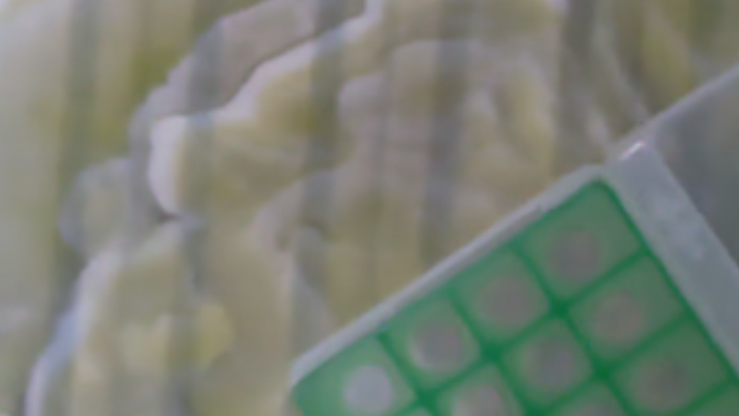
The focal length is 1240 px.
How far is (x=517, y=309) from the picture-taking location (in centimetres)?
26.4

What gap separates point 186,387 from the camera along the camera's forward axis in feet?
1.38

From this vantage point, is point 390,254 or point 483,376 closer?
point 483,376

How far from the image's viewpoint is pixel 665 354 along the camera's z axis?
261 mm

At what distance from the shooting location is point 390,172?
0.40 m

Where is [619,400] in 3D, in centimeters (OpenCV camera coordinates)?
(5.3, 4.1, 26.3)

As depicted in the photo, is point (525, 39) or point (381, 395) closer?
point (381, 395)

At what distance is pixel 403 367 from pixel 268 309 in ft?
0.49

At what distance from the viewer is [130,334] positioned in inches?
16.57

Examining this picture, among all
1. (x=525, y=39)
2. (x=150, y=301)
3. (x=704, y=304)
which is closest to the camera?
(x=704, y=304)

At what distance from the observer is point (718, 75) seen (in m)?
0.39

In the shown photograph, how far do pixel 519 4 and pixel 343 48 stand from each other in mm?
59

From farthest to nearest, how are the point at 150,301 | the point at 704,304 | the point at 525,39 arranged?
the point at 150,301 → the point at 525,39 → the point at 704,304

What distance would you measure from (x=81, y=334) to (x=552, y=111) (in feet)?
0.56

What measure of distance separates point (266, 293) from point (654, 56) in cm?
14.8

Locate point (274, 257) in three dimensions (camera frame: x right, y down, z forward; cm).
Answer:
(-3.1, 1.6, 41.2)

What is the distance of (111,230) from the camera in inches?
16.49

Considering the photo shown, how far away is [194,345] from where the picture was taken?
0.42 m

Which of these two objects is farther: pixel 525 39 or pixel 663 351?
pixel 525 39

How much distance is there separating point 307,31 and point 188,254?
0.08m

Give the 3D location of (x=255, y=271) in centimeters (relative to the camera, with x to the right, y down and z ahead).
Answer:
(-3.7, 2.1, 41.3)

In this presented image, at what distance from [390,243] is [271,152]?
1.91 inches

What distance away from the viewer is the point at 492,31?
0.40 metres
